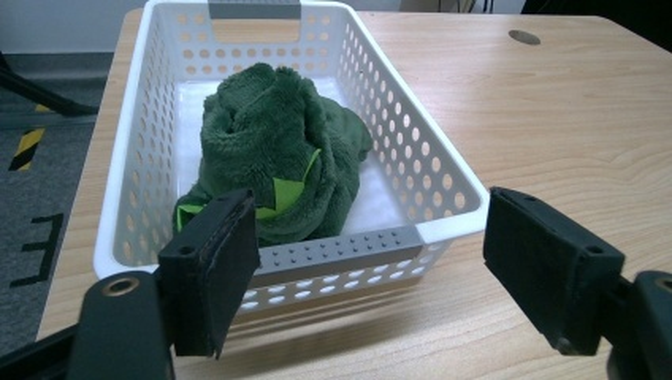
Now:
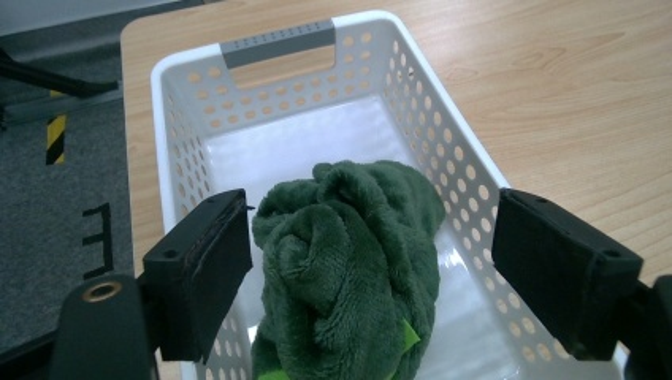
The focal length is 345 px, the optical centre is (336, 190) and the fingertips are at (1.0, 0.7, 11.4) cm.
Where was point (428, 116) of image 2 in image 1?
[371, 78]
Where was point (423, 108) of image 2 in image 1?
[367, 73]
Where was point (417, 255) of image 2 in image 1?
[339, 152]
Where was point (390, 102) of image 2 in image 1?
[342, 79]
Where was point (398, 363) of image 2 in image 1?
[303, 186]
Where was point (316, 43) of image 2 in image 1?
[285, 15]
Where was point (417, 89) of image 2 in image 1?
[364, 60]
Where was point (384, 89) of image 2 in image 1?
[338, 68]
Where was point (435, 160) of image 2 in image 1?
[374, 117]
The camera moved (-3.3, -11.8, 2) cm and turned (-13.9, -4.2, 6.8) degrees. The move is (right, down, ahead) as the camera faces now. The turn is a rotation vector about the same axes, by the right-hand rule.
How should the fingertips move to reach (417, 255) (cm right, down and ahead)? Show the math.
Match in image 1: (339, 152)
Lens distortion: small
With the camera's turn undone = (339, 152) rotated by (13.9, 4.2, -6.8) degrees = (355, 61)
Disparity in y = 61 - 255 = -194 px
Pixels from centre = 61 - 190 = -129 px
Depth = (focal length · move down - pixels from centre · move ahead) / disparity = (345 · (-11.8) - (-129) · 2) / (-194) = (-4071 - (-258)) / (-194) = -3813 / (-194) = 19.7 cm
Right of the camera = (x - centre x) · depth / focal length = (417 - 336) · 19.7 / 345 = 4.6 cm
Down from the camera = (y - centre y) · depth / focal length = (255 - 190) · 19.7 / 345 = 3.7 cm
Offset = (right, down, depth) - fingertips = (4.6, 3.7, 19.7) - (1.0, 0.7, 11.4) = (3.6, 3.0, 8.3) cm
Between the fingers? no
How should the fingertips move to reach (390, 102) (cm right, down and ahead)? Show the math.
Match in image 1: (342, 79)
Lens distortion: small
With the camera's turn undone = (342, 79) rotated by (13.9, 4.2, -6.8) degrees = (349, -25)
Disparity in y = -25 - 102 = -127 px
Pixels from centre = -25 - 190 = -215 px
Depth = (focal length · move down - pixels from centre · move ahead) / disparity = (345 · (-11.8) - (-215) · 2) / (-127) = (-4071 - (-430)) / (-127) = -3641 / (-127) = 28.7 cm
Right of the camera = (x - centre x) · depth / focal length = (390 - 336) · 28.7 / 345 = 4.5 cm
Down from the camera = (y - centre y) · depth / focal length = (102 - 190) · 28.7 / 345 = -7.3 cm
Offset = (right, down, depth) - fingertips = (4.5, -7.3, 28.7) - (1.0, 0.7, 11.4) = (3.5, -8.0, 17.3) cm
Between the fingers? no
